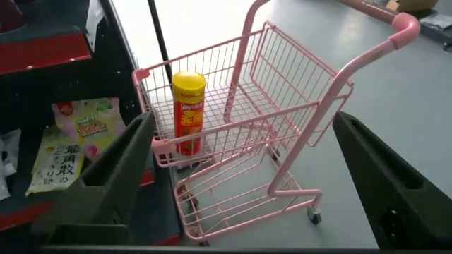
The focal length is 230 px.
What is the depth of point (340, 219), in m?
1.157
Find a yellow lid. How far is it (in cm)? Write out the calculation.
Location: (188, 80)
Edges: (172, 79), (206, 83)
Size in the image = √((206 − 172)² + (83 − 79)²) = 34 px
True size ≈ 6.8 cm
Distance from the camera = focal length × true size / size in the image = 230 × 6.8 / 34 = 46.0 cm
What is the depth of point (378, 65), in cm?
206.4
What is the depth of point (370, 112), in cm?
170.4
